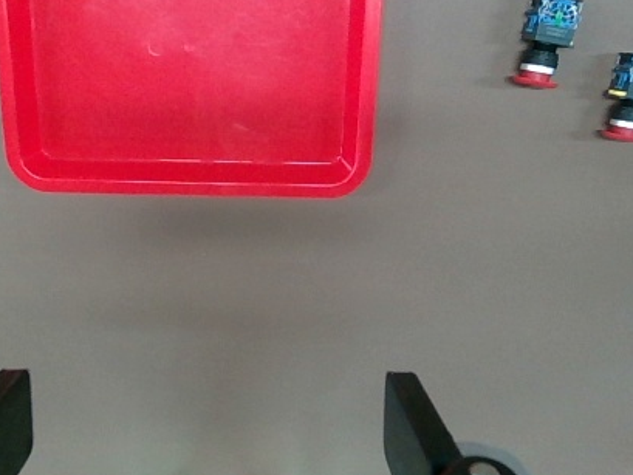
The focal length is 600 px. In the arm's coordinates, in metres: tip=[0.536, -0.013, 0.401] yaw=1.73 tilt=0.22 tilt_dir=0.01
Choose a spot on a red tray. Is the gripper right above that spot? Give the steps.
Red tray: at (189, 31)
Where the gripper would land: (249, 93)
Gap right in the image ≈ -0.053 m
Gap up in the image ≈ 0.057 m
Image right, in the arm's axes = (cos(yaw), sin(yaw)) = (cos(1.73), sin(1.73)) = (-0.159, 0.987)
Image up, in the arm's axes = (-sin(yaw), cos(yaw)) = (-0.987, -0.159)
Move = gap right × image right + gap up × image up = -0.053 × (-0.159, 0.987) + 0.057 × (-0.987, -0.159) = (-0.048, -0.061) m
Target = tip + move = (0.536, -0.013) + (-0.048, -0.061) = (0.488, -0.074) m
Length of the move = √((-0.048)² + (-0.061)²) = 0.078 m
Lined up (within 0.02 m)? 0.078 ≥ 0.02, so no
